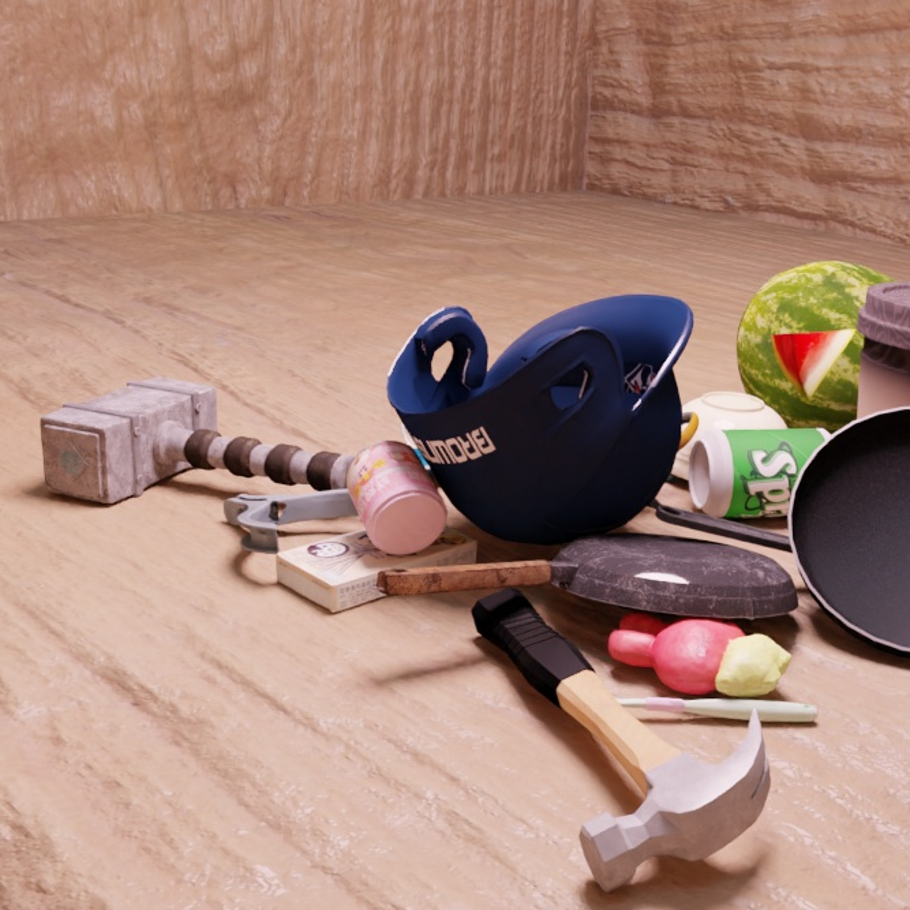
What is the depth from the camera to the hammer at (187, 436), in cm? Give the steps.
Edge pixels: (45, 477), (352, 457)
Physical size across the view ~ 29.3 cm
Size in pixels = sqrt((352 - 45)**2 + (477 - 457)**2) = 308 px
Focal length ~ 1250 px
Depth = focal length * physical size / size in pixels = 1250 * 29.3 / 308 = 118.9 cm
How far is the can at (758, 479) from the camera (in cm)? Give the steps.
Edge pixels: (691, 443), (824, 443)
Physical size across the view ~ 13.1 cm
Size in pixels = 824 - 691 = 133 px
Depth = focal length * physical size / size in pixels = 1250 * 13.1 / 133 = 123.1 cm
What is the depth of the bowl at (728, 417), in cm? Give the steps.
Edge pixels: (671, 473), (779, 414)
Physical size across the view ~ 13.1 cm
Size in pixels = sqrt((779 - 671)**2 + (473 - 414)**2) = 123 px
Depth = focal length * physical size / size in pixels = 1250 * 13.1 / 123 = 133.1 cm
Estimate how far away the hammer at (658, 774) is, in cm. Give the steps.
Edge pixels: (491, 594), (628, 884)
Physical size across the view ~ 21.0 cm
Size in pixels = sqrt((628 - 491)**2 + (884 - 594)**2) = 321 px
Depth = focal length * physical size / size in pixels = 1250 * 21.0 / 321 = 81.8 cm
